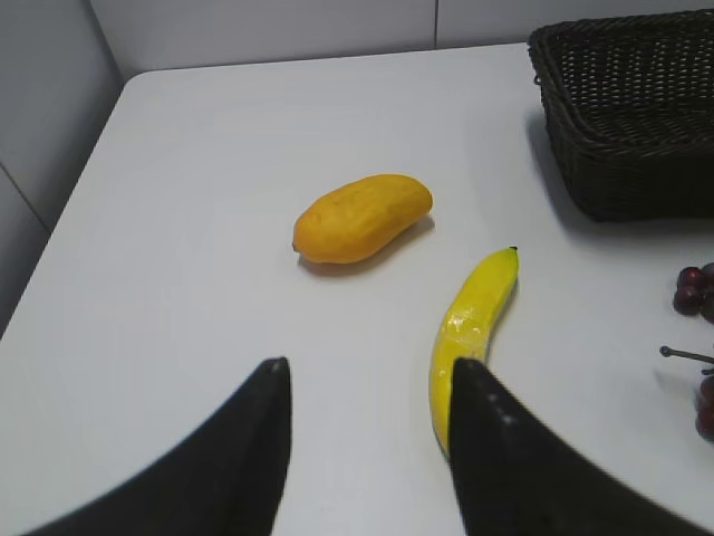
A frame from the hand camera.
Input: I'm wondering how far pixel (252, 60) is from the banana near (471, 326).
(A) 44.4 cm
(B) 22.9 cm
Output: A
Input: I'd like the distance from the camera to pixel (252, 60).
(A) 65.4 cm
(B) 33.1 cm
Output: A
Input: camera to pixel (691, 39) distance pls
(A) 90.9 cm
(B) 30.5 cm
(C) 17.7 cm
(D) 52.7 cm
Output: D
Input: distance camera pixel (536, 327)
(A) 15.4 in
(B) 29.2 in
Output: A
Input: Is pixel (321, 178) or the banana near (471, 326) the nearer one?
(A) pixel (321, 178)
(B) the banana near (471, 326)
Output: B
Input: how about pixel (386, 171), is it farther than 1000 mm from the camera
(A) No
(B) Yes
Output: A
